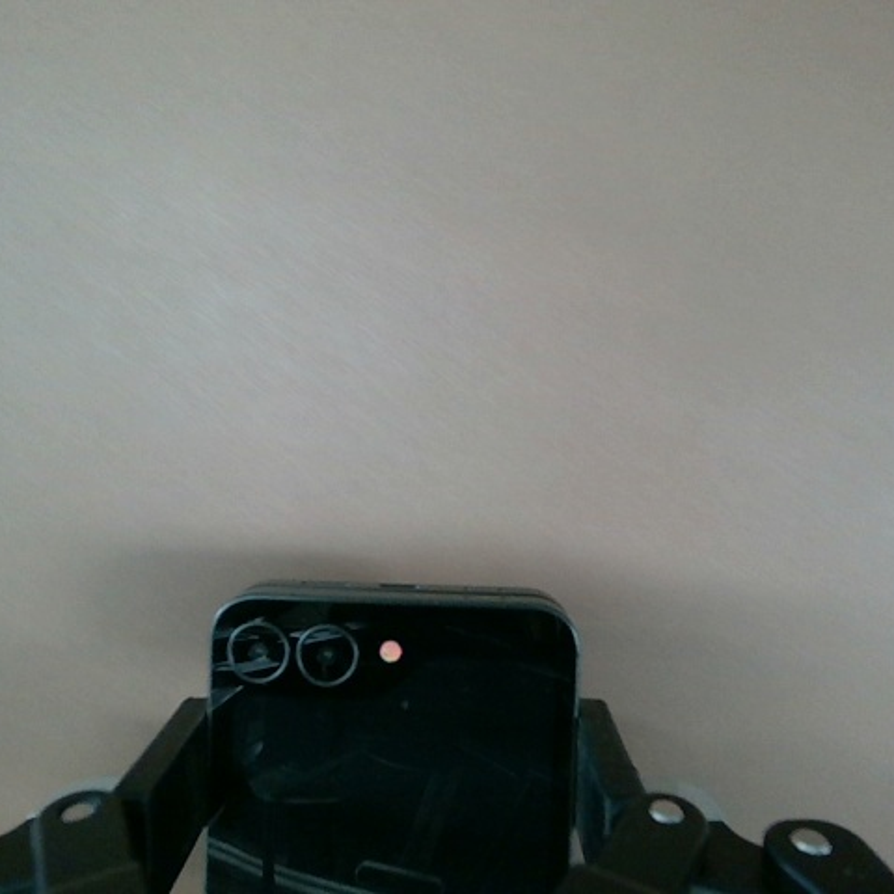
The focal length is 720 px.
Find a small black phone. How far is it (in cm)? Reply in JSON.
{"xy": [393, 721], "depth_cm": 13.4}
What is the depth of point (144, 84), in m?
0.189
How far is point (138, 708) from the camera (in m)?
0.191
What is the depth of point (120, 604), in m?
0.190
